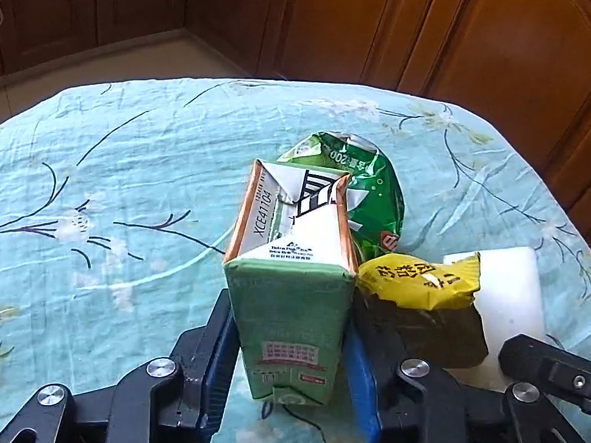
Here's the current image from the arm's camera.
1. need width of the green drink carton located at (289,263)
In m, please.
0.031
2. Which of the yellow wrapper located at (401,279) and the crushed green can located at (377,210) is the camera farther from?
crushed green can
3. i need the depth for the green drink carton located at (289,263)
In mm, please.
88
